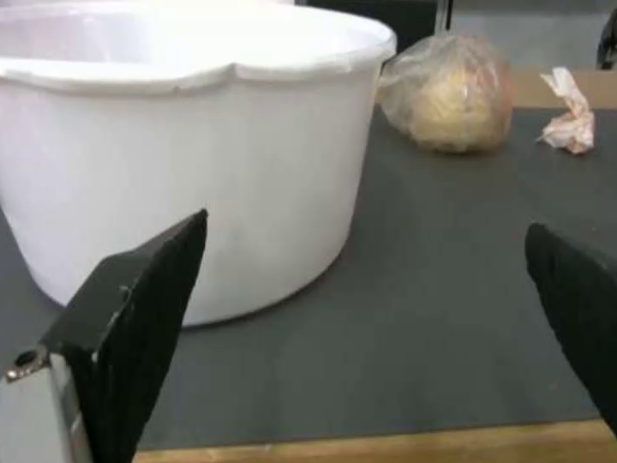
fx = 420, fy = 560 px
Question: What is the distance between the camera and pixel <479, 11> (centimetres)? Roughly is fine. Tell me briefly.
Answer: The camera is separated from pixel <479, 11> by 278 cm.

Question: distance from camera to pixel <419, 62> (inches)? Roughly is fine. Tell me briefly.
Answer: From the lens, pixel <419, 62> is about 15 in away.

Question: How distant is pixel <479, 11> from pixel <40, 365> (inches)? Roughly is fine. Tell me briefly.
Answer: Going straight from pixel <40, 365> to pixel <479, 11> covers 125 in.

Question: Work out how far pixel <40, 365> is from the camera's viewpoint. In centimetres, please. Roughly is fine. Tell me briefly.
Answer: Pixel <40, 365> sits 8 cm from the camera.

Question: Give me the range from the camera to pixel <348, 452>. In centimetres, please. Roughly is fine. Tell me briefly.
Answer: The distance from the camera to pixel <348, 452> is 15 cm.

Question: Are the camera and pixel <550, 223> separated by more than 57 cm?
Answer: No

